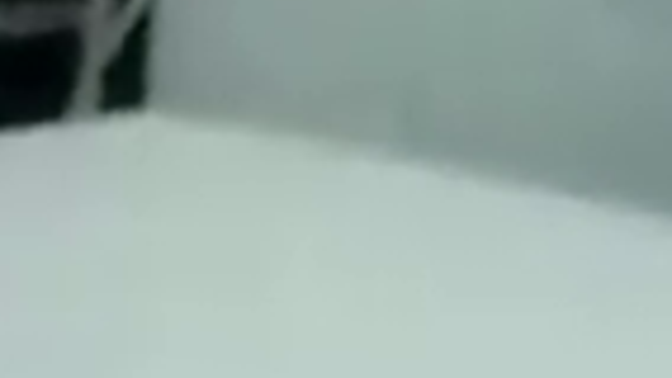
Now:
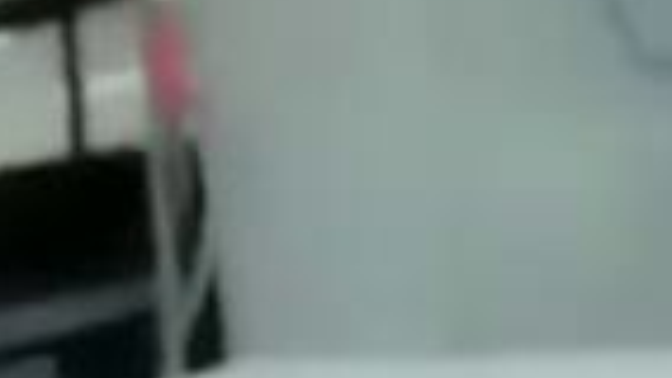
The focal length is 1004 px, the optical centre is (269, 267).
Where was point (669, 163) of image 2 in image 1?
[650, 1]
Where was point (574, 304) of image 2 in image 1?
[518, 120]
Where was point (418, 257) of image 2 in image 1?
[367, 34]
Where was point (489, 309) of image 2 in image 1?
[429, 104]
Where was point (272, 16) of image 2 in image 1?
out of view
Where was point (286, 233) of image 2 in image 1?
out of view
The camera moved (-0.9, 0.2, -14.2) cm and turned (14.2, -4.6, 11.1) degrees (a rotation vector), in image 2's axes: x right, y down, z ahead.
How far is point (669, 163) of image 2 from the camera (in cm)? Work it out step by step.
Match in image 1: (650, 1)
Lens distortion: too large to triangulate
Depth by eye: about 237.0 cm
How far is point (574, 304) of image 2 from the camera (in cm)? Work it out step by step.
Match in image 1: (518, 120)
Lens distortion: too large to triangulate
Depth by eye: about 249.1 cm
